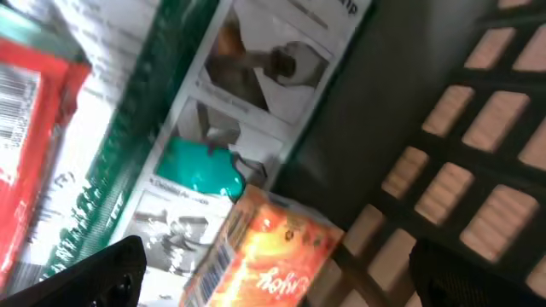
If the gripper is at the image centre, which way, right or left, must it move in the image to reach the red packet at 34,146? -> left
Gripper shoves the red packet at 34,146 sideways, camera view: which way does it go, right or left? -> left
